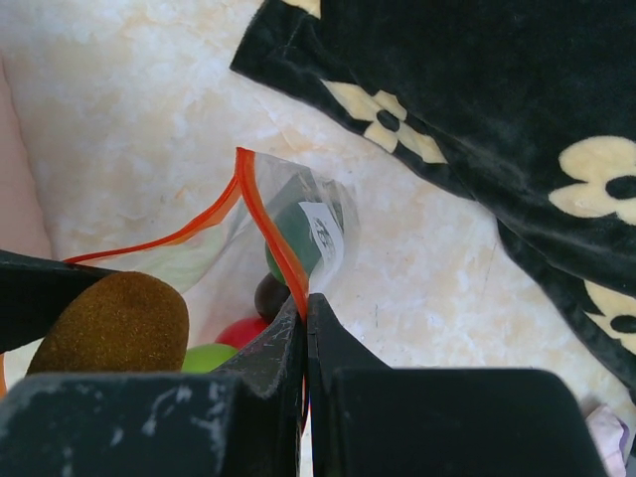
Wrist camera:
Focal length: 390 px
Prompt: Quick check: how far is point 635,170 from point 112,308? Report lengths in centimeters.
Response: 35.0 cm

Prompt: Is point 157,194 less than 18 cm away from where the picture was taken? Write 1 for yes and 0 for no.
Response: 0

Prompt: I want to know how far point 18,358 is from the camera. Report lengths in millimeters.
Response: 357 mm

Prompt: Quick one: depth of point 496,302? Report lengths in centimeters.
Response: 45.2 cm

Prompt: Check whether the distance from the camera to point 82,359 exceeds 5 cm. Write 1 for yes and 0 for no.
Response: 1

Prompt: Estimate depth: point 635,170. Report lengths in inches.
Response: 11.2 in

